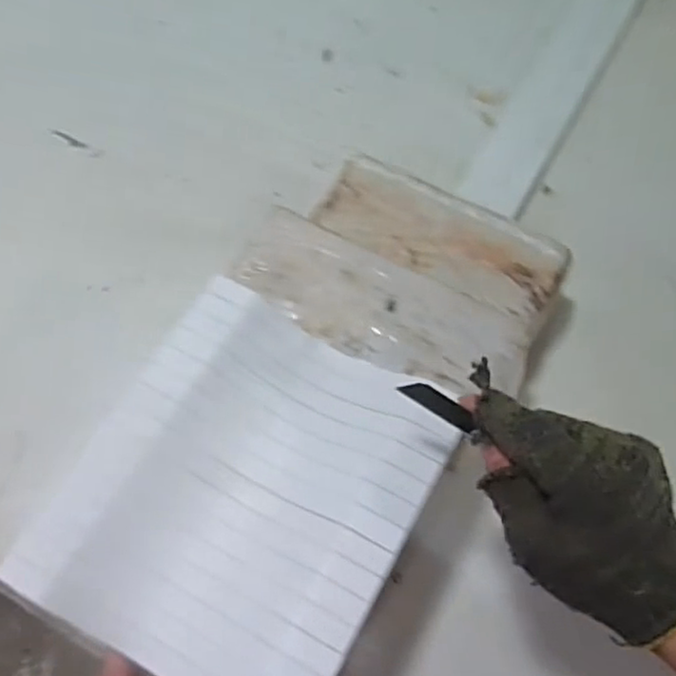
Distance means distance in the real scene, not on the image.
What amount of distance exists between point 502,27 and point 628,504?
0.636 meters

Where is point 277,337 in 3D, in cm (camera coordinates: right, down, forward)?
(-4.1, 0.0, 45.3)

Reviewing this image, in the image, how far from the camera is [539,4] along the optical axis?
808mm

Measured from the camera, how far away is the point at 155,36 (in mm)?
769

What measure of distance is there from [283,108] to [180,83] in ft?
0.377

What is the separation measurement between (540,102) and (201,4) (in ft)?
1.301

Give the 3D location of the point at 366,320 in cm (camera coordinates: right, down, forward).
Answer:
(2.1, -1.2, 49.7)

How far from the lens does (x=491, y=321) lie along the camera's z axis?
500 millimetres

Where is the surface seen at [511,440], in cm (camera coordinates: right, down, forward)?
(8.6, 5.1, 33.5)

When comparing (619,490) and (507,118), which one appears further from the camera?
(507,118)

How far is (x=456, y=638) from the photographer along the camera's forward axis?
1.642 feet

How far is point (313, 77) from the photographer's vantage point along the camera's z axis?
753 millimetres

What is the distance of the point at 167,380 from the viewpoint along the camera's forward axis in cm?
43.2

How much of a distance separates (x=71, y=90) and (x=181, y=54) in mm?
122

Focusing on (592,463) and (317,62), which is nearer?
(592,463)

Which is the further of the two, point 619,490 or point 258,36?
point 258,36

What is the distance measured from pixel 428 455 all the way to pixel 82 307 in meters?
0.371

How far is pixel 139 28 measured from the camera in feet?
2.537

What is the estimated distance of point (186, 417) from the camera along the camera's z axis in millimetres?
427

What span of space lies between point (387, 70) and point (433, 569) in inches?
20.86

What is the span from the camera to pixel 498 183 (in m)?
0.673

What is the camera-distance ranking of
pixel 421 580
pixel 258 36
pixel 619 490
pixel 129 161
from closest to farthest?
1. pixel 619 490
2. pixel 421 580
3. pixel 129 161
4. pixel 258 36

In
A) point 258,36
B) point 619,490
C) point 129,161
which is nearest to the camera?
point 619,490
